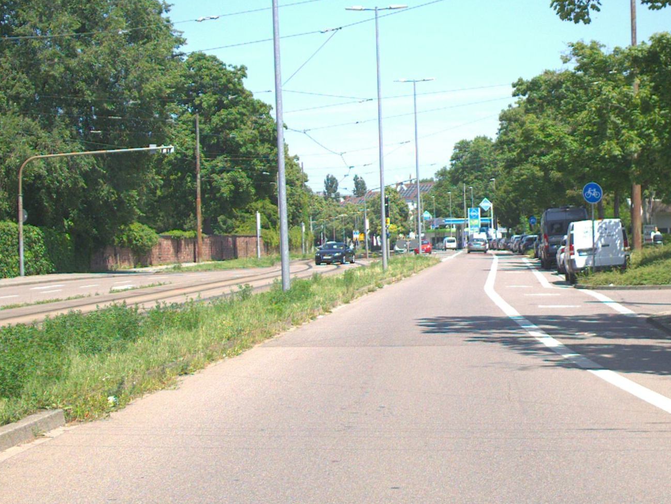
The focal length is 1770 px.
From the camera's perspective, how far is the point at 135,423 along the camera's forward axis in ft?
46.5

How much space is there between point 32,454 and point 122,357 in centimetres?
683

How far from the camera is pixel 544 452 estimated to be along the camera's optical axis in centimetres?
1240

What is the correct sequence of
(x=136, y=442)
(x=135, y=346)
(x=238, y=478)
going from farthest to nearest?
(x=135, y=346)
(x=136, y=442)
(x=238, y=478)

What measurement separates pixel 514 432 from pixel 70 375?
4570 millimetres

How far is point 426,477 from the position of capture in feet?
36.8

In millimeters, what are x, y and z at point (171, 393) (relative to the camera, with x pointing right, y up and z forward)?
(-1558, -1331, 16876)

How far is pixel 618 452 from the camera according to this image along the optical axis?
12.5 m

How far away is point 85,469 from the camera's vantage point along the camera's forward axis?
1158 cm

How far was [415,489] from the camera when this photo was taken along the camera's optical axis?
10.6 m

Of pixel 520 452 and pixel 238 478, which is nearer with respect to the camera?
pixel 238 478

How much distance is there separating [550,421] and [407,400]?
83.2 inches

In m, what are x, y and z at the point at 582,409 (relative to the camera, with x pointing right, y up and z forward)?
(2.12, -1.34, 15.17)

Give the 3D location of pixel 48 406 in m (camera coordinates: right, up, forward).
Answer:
(-2.29, -1.23, 14.22)

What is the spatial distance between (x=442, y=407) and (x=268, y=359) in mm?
6112

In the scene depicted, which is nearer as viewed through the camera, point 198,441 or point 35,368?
point 198,441

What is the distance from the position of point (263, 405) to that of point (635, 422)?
338cm

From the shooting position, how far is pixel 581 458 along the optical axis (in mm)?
12100

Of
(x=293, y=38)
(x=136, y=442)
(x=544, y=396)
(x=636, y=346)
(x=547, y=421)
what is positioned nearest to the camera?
(x=136, y=442)

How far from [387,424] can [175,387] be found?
13.8 ft

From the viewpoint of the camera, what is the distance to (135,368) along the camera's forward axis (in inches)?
681

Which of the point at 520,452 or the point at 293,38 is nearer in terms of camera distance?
the point at 520,452

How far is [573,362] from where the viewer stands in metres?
20.3
